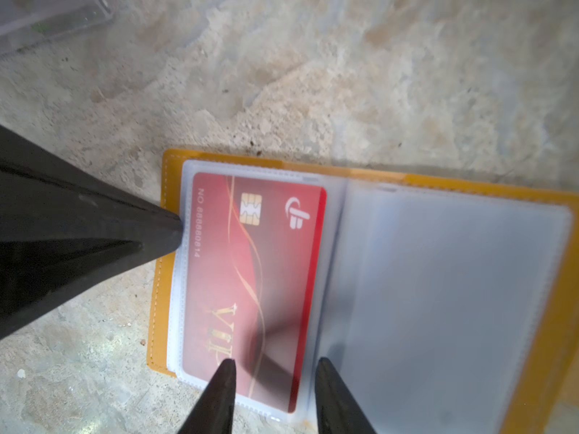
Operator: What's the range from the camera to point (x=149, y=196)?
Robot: 11.8 cm
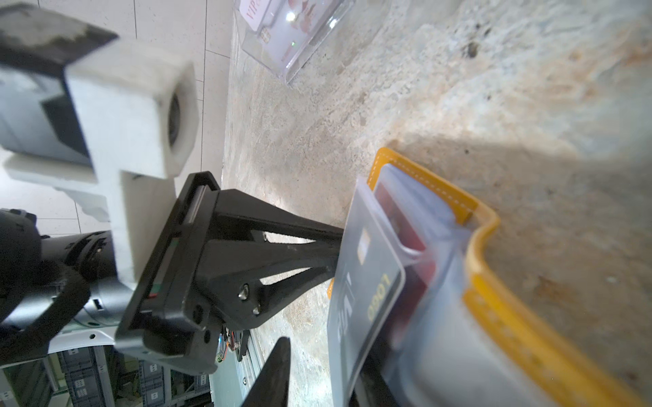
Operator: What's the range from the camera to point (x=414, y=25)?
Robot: 10.8 cm
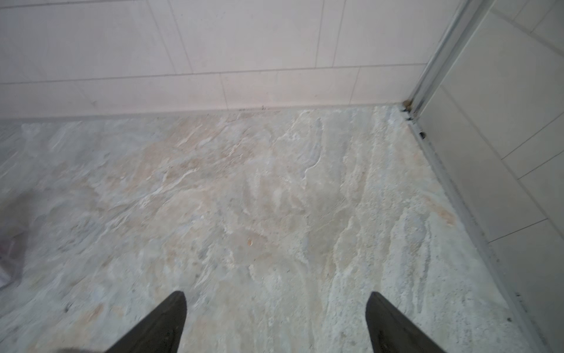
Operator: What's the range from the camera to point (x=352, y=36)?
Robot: 39.2 cm
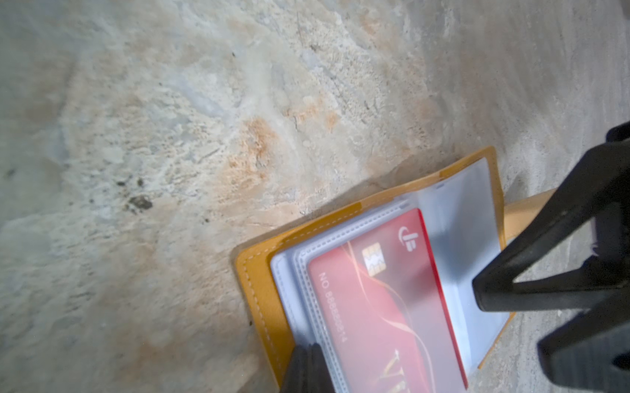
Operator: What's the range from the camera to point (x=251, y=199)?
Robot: 9.3 cm
